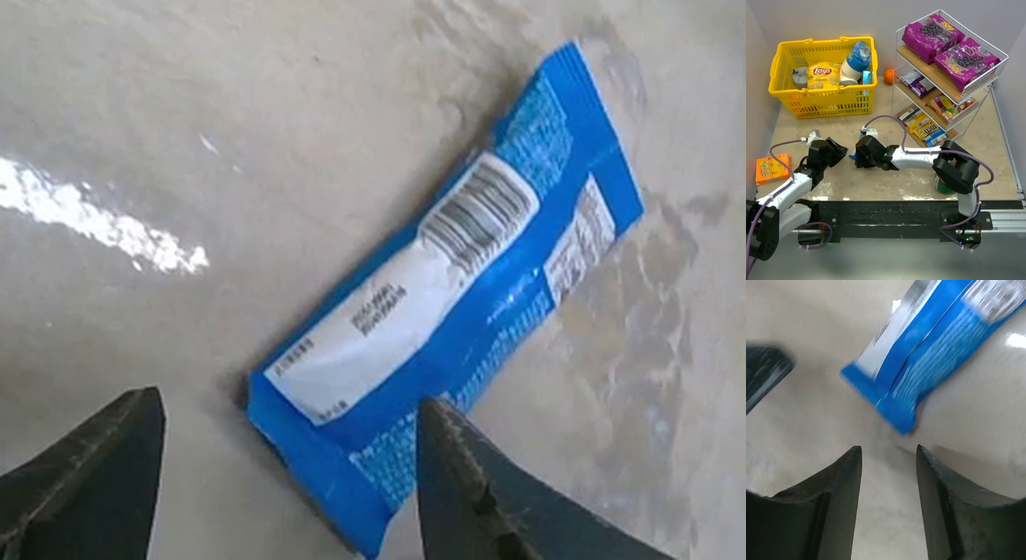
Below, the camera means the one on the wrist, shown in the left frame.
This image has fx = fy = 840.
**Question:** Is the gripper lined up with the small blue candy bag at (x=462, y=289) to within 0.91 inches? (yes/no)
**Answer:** No

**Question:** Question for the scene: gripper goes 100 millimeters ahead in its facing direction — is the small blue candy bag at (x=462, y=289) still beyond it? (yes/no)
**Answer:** No

